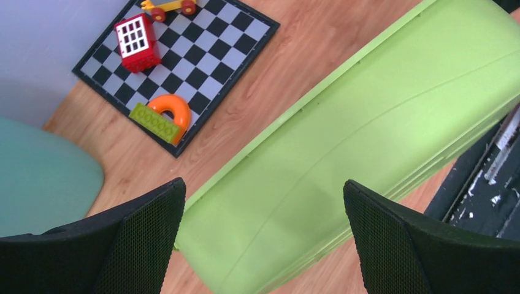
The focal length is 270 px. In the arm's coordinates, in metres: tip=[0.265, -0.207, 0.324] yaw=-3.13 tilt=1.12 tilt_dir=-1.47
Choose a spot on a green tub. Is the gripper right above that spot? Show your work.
Green tub: at (400, 110)
Spot straight below the gripper: (272, 188)
Error right in the image ≈ 0.086 m
Error up in the image ≈ 0.050 m
Image right, in the arm's axes = (cos(yaw), sin(yaw)) = (cos(-3.13), sin(-3.13)) = (-1.000, -0.012)
Image up, in the arm's axes = (-sin(yaw), cos(yaw)) = (0.012, -1.000)
Move = error right · image right + error up · image up = 0.086 · (-1.000, -0.012) + 0.050 · (0.012, -1.000) = (-0.085, -0.051) m
Goal = tip + move = (0.265, -0.207) + (-0.085, -0.051) = (0.180, -0.258) m
Length of the move = √((-0.085)² + (-0.051)²) = 0.099 m
Lined up (within 0.02 m)? 0.099 ≥ 0.02, so no
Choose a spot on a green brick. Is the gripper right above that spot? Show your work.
Green brick: at (146, 117)
Spot straight below the gripper: (272, 188)
Error right in the image ≈ -0.261 m
Error up in the image ≈ 0.145 m
Image right, in the arm's axes = (cos(yaw), sin(yaw)) = (cos(-3.13), sin(-3.13)) = (-1.000, -0.012)
Image up, in the arm's axes = (-sin(yaw), cos(yaw)) = (0.012, -1.000)
Move = error right · image right + error up · image up = -0.261 · (-1.000, -0.012) + 0.145 · (0.012, -1.000) = (0.263, -0.142) m
Goal = tip + move = (0.265, -0.207) + (0.263, -0.142) = (0.528, -0.349) m
Length of the move = √(0.263² + (-0.142)²) = 0.299 m
Lined up (within 0.02 m)? 0.299 ≥ 0.02, so no
